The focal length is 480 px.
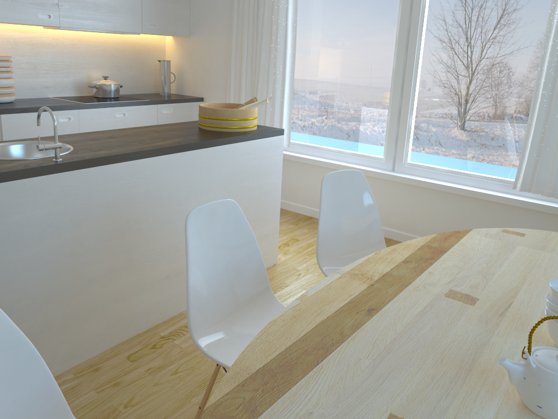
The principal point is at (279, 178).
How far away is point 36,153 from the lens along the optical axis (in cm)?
235

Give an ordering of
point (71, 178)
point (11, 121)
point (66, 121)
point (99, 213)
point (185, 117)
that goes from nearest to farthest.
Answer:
point (71, 178)
point (99, 213)
point (11, 121)
point (66, 121)
point (185, 117)

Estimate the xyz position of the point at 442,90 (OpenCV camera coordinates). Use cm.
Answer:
(122, -66, 360)

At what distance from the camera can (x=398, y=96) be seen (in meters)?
3.79

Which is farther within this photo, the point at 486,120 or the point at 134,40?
the point at 134,40

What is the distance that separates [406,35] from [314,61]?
2.84 feet

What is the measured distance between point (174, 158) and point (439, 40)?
2.24 meters

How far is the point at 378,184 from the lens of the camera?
13.0 ft

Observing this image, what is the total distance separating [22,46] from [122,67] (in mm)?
984

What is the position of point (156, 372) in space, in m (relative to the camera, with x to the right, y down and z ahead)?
(-0.55, 0.88, 2.18)

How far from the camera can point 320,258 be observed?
7.19 feet

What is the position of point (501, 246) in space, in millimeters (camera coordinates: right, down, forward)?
(883, 267, 1917)

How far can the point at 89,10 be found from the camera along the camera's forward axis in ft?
13.3

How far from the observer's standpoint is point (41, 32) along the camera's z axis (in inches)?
163

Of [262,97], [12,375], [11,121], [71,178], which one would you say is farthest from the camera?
[262,97]

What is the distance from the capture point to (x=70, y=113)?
386 cm

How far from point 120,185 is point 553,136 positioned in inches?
103

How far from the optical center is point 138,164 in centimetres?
227

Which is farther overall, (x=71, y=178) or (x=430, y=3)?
(x=430, y=3)

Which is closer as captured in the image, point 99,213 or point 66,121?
point 99,213

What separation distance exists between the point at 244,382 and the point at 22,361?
50 cm

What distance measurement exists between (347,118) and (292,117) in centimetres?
58

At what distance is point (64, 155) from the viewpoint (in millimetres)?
2098
